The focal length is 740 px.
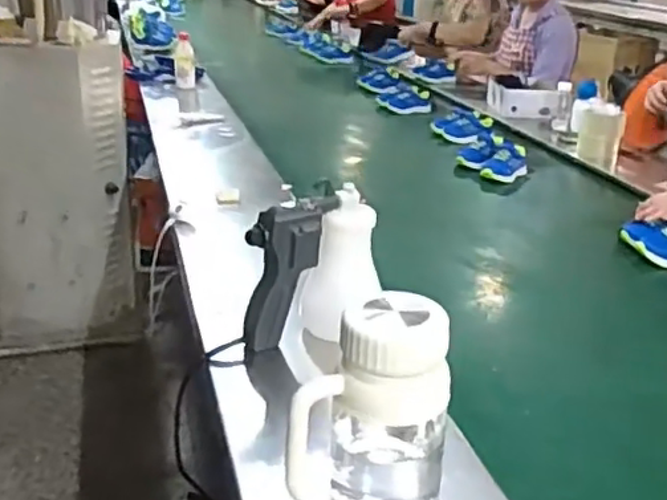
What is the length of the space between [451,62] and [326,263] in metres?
1.956

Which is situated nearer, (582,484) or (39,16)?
(582,484)

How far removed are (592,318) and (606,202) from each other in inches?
32.27

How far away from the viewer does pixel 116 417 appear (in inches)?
76.86

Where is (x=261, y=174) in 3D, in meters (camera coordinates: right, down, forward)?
(-0.159, -0.173, 1.704)

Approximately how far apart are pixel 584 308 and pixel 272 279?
1.795ft

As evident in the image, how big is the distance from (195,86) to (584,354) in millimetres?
1730

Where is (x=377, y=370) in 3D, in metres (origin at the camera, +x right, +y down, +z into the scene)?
(0.036, 0.095, 0.595)

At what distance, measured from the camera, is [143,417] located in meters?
1.928

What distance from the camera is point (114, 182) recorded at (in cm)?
225.5

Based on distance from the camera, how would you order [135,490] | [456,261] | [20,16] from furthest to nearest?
[20,16]
[135,490]
[456,261]

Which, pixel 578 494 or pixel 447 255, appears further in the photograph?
pixel 447 255

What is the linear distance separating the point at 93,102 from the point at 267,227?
144.7 centimetres

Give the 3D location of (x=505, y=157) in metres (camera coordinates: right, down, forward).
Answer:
(0.417, -0.224, 1.753)

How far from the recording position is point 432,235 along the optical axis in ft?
5.402

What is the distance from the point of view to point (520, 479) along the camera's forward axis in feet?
2.487

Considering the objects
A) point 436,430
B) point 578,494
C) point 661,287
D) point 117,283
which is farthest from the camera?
point 117,283

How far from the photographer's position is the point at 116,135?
2.241m

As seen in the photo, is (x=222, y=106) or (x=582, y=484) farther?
(x=222, y=106)

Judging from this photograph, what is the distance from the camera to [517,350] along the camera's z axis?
1.082 meters

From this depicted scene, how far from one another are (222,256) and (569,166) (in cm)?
108.2

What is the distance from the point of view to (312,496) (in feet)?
2.164

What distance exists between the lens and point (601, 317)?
115.3 cm
